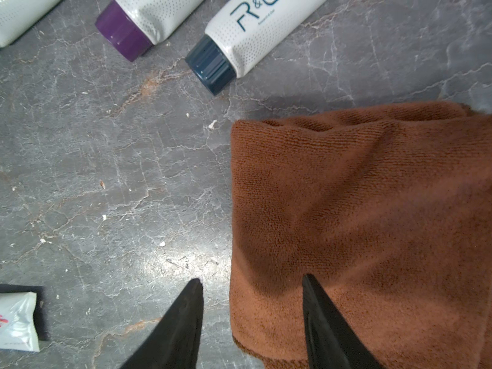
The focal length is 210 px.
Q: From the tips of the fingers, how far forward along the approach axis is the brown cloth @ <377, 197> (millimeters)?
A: about 37 millimeters
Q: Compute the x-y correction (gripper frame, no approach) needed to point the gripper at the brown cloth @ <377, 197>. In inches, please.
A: right: 2.7 inches, up: 1.1 inches
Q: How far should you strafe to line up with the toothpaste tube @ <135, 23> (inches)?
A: left: 2.8 inches
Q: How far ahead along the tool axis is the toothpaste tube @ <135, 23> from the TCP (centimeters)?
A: about 8.6 centimeters
